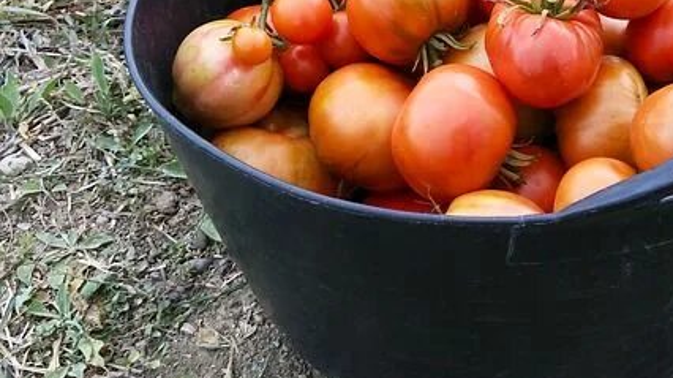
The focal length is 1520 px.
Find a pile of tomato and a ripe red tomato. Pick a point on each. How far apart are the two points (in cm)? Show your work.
Pile of tomato: pixel (514, 35), depth ≈ 83.2 cm
Ripe red tomato: pixel (452, 133), depth ≈ 82.6 cm
Offset across the image ≈ 6.3 cm
Depth offset = 83.2 − 82.6 = 0.6 cm
Total distance = √(offset across the image² + depth offset²) = √(6.3² + 0.6²) = 6.3 cm
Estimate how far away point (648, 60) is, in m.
0.91
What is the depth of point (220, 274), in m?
1.09
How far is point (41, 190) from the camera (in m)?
1.15
